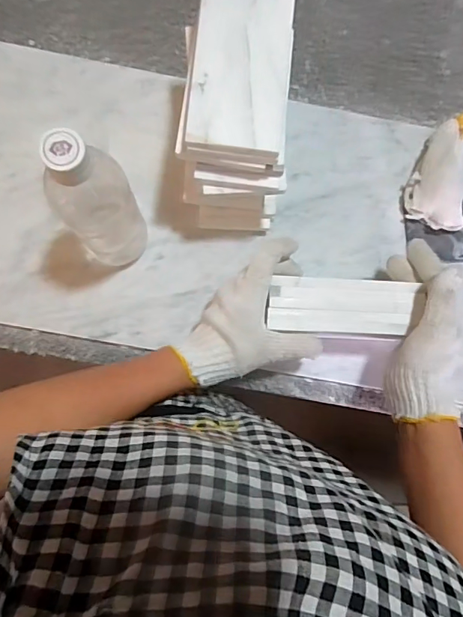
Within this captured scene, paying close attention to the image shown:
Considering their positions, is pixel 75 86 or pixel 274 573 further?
pixel 75 86

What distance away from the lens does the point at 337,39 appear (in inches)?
22.38

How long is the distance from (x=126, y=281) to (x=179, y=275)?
57mm

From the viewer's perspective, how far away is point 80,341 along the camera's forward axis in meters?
0.501

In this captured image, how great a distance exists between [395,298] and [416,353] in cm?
5.9

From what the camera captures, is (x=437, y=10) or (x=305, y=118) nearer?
(x=305, y=118)

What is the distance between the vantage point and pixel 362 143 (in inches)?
20.86

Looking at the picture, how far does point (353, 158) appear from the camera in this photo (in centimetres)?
53.0

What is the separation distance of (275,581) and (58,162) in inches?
10.61

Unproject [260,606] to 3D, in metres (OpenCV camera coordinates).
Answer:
(0.011, 0.109, 0.168)

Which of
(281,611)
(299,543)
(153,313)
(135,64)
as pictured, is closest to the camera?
(281,611)

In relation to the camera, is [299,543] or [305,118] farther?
[305,118]

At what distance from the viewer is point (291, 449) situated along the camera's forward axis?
309 millimetres

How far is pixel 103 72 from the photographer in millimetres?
542

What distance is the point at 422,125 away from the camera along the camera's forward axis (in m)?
0.553

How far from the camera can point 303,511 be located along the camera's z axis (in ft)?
0.720

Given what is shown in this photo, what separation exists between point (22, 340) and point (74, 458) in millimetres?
318

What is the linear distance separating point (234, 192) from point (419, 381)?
0.231 meters

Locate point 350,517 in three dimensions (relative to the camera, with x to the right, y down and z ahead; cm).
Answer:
(5.7, 9.9, 22.0)

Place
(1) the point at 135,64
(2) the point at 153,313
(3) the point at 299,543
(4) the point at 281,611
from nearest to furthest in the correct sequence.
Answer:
(4) the point at 281,611
(3) the point at 299,543
(2) the point at 153,313
(1) the point at 135,64

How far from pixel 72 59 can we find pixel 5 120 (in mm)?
101

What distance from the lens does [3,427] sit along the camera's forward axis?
0.324m

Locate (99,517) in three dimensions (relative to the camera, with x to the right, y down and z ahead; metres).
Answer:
(-0.054, 0.086, 0.190)
